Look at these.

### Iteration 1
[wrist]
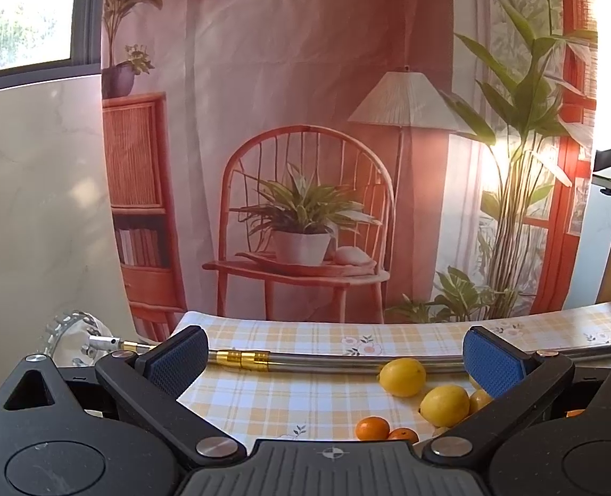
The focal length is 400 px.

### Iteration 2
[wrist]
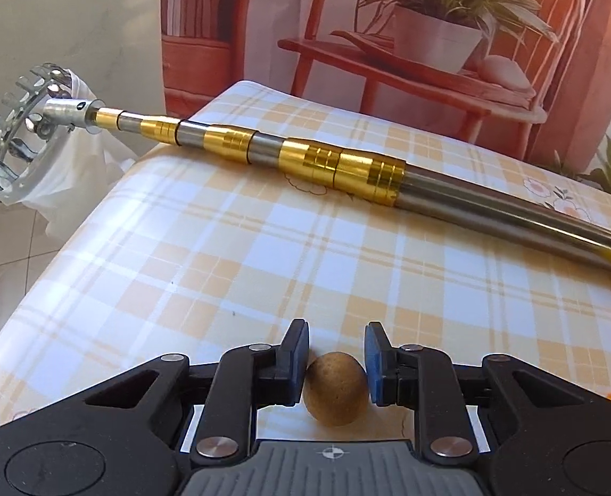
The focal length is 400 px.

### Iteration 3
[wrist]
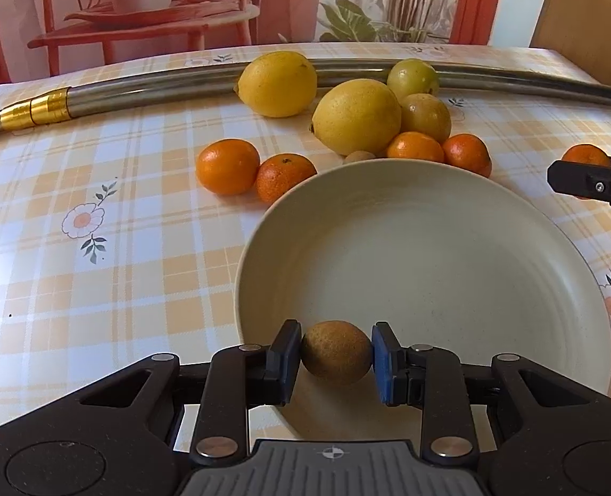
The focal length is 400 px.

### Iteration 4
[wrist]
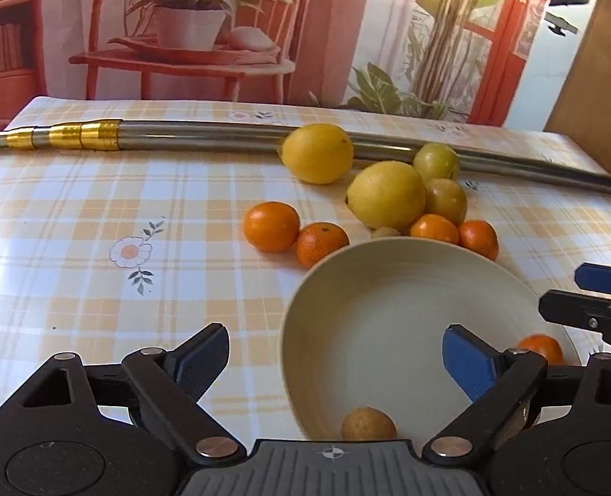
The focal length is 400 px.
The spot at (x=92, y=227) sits 27.5 centimetres from the camera.
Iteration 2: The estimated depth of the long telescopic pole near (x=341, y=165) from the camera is 24.2 centimetres.
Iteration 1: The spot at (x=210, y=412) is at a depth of 48.4 centimetres.
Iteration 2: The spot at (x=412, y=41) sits 55.2 centimetres from the camera.
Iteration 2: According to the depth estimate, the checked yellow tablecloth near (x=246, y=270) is 20.3 centimetres from the camera.
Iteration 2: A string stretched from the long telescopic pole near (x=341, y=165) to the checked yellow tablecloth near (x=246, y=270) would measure 9.0 centimetres.
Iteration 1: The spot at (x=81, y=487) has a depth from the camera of 4.6 centimetres.
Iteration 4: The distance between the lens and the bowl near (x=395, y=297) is 26.4 centimetres.
